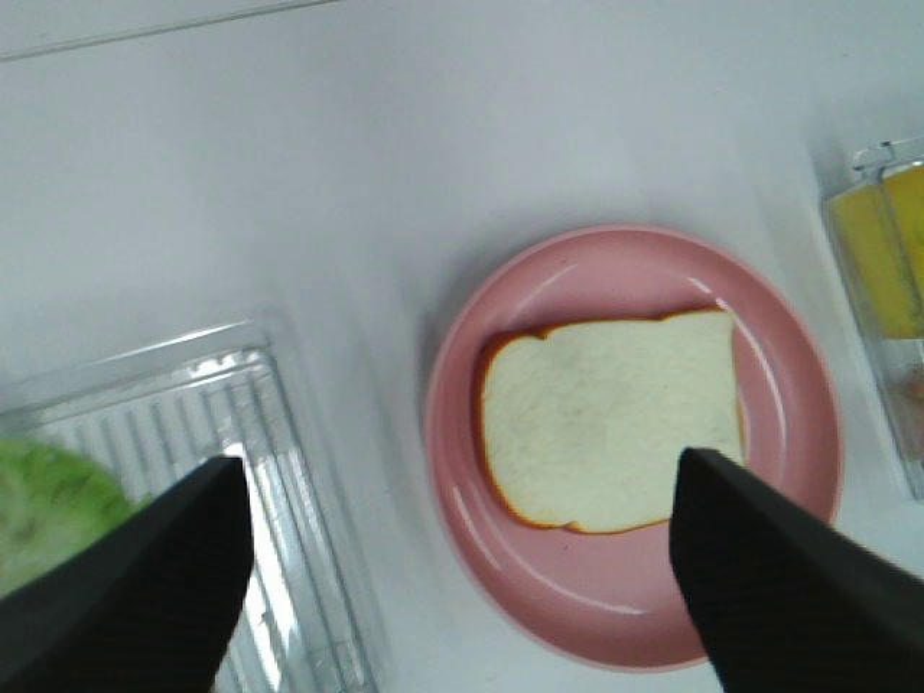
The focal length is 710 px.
[INFO] end effector to the glossy pink plastic plate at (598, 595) axial: 178 millimetres
[INFO] sideways offset of the glossy pink plastic plate from fingertips: right 71 millimetres
